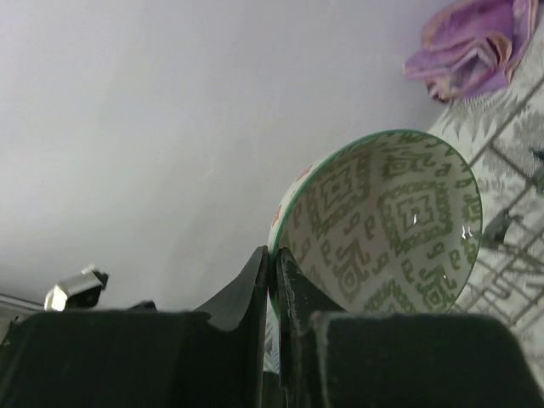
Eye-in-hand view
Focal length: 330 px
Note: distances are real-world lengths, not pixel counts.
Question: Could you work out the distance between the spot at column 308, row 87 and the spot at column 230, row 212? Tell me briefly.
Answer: Around 29.5 centimeters.

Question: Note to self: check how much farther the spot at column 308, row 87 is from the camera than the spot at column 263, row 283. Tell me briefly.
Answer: It's 51.3 centimeters farther away.

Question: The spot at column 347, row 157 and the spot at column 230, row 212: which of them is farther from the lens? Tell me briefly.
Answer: The spot at column 230, row 212, it's more distant.

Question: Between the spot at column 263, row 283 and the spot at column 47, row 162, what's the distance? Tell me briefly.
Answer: Estimated: 66.6 centimeters.

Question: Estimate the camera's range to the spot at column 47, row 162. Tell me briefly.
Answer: It's about 60.8 centimeters away.

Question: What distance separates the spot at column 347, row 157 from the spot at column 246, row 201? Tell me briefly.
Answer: Just about 55.4 centimeters.

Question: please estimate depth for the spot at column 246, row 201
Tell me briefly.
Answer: It's roughly 70.4 centimeters from the lens.

